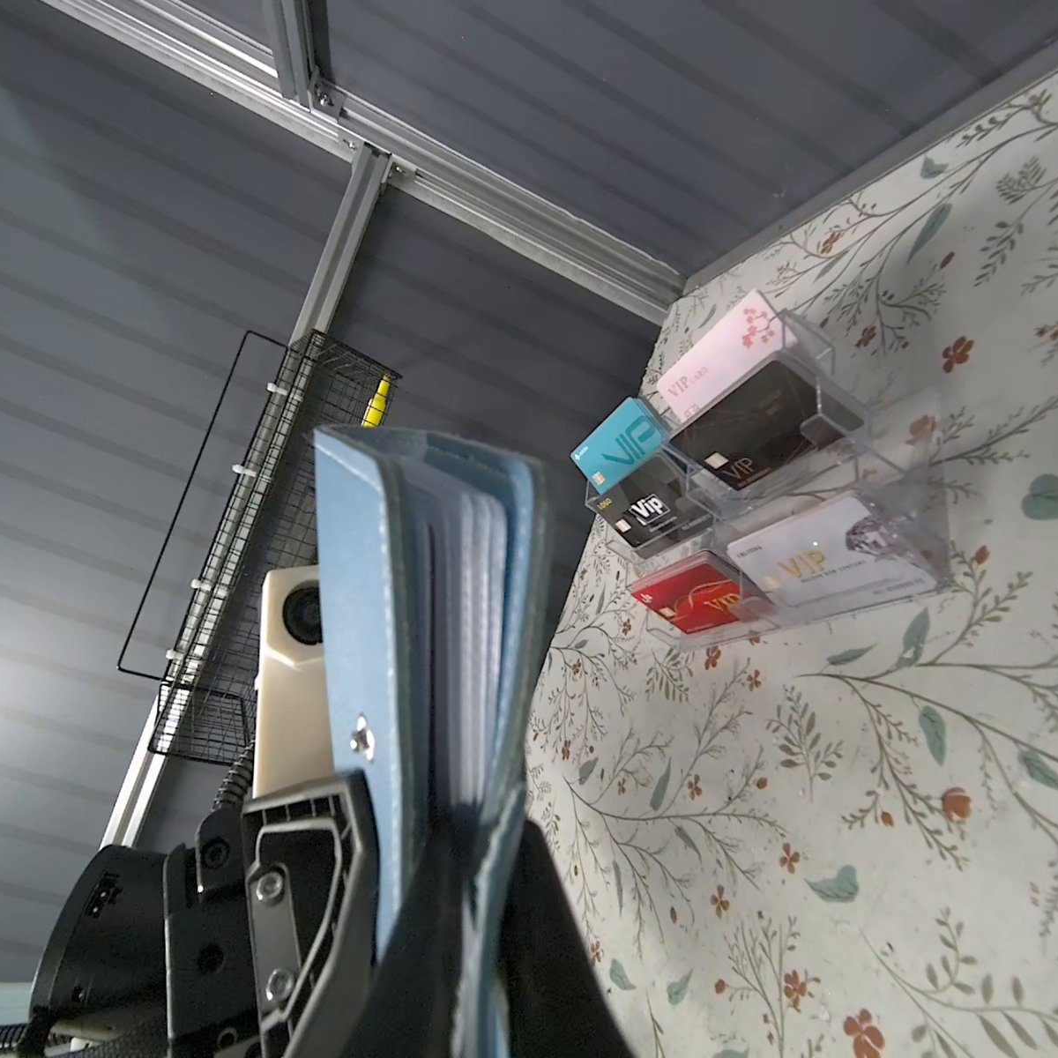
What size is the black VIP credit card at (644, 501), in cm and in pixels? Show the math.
Real size ~ 5.4 cm
Edges: (626, 475), (674, 542)
Size in pixels = sqrt((674 - 626)**2 + (542 - 475)**2) = 82 px
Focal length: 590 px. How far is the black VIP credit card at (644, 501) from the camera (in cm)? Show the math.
Depth = focal length * real size / size in pixels = 590 * 5.4 / 82 = 38.9 cm
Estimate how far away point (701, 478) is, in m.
0.362
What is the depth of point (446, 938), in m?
0.070
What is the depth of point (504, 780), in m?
0.081
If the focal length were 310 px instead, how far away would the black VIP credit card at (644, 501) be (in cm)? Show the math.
Depth = focal length * real size / size in pixels = 310 * 5.4 / 82 = 20.4 cm
